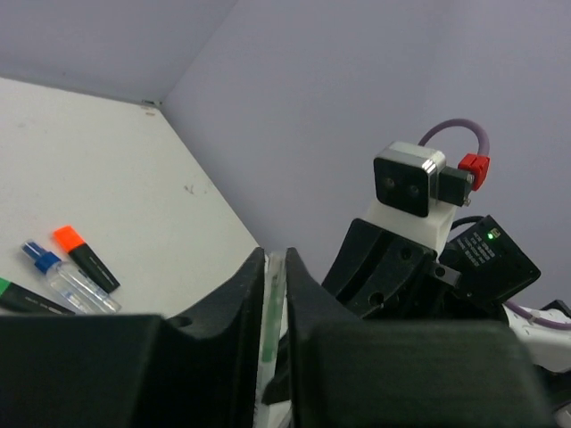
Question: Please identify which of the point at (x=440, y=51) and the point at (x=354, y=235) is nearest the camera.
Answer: point at (x=354, y=235)

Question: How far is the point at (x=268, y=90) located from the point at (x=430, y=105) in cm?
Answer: 35.5

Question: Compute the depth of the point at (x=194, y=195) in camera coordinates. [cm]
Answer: 74.0

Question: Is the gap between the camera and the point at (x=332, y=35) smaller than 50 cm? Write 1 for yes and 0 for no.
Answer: 0

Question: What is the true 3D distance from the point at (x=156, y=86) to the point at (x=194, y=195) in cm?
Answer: 32.8

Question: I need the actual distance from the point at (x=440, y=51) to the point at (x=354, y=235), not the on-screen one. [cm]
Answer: 58.6

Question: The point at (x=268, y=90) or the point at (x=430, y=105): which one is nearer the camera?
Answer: point at (x=430, y=105)

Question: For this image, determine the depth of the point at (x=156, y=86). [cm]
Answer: 85.6

